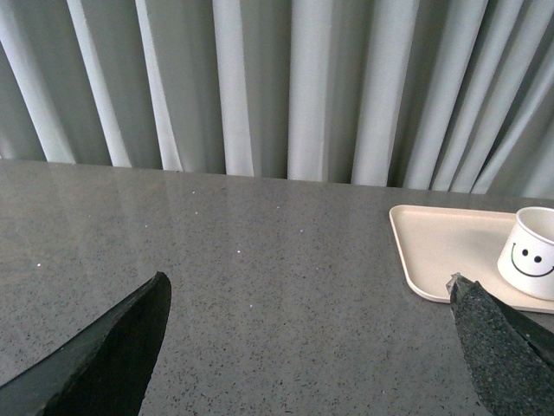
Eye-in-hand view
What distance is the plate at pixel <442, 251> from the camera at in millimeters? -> 504 millimeters
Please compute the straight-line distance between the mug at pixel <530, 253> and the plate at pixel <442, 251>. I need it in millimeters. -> 114 millimeters
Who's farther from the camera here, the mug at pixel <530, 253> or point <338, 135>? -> Point <338, 135>
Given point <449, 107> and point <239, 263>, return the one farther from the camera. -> Point <449, 107>
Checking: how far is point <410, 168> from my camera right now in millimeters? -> 675 millimeters
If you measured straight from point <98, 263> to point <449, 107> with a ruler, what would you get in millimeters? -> 599 millimeters
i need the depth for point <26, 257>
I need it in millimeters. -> 482 millimeters
